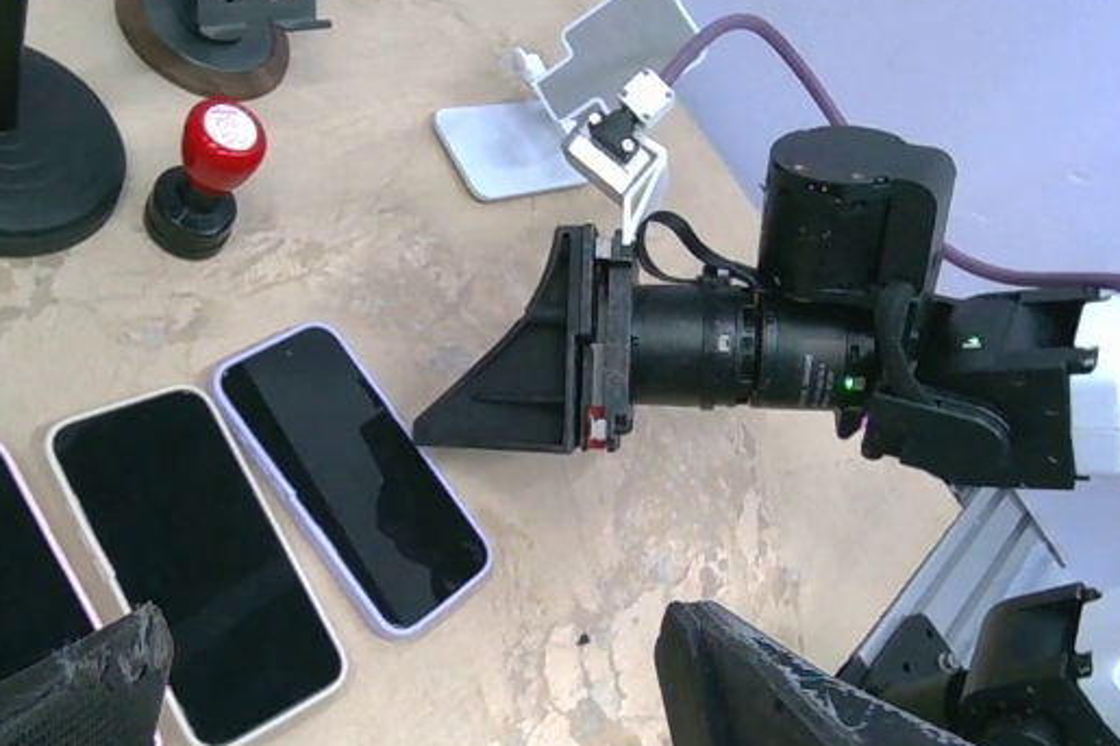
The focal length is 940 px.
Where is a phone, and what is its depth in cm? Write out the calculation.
Location: (368, 494)
Opposite edges: (262, 345), (447, 608)
Apparent span = sqrt((447 - 262)^2 + (608 - 345)^2) = 322 px
Actual span ≈ 15.1 cm
Distance from the camera = focal length * actual span / apparent span = 940 * 15.1 / 322 = 44.1 cm
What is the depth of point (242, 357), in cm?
43.4
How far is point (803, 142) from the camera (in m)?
0.37
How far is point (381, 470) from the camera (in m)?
0.45
